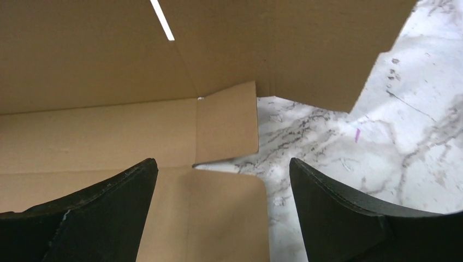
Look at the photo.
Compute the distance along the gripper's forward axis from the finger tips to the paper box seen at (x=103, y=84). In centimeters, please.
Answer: 7.1
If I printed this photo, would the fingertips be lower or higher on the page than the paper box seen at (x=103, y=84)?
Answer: lower
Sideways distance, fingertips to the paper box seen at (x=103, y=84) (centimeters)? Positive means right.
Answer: -9.7
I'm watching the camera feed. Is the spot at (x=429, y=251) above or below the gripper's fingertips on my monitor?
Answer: below
